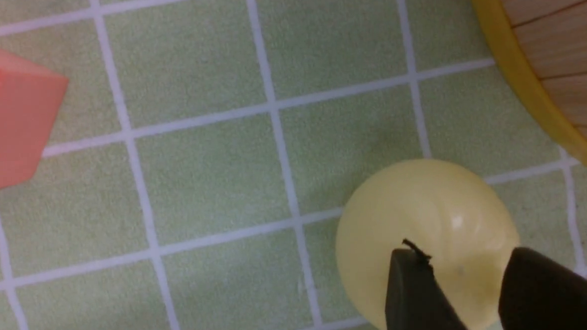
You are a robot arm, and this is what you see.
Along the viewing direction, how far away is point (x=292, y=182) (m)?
0.154
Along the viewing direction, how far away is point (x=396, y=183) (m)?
0.123
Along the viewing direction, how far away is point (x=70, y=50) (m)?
0.145
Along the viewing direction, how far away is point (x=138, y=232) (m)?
0.150
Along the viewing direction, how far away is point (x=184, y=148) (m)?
0.150
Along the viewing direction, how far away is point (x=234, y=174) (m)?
0.152
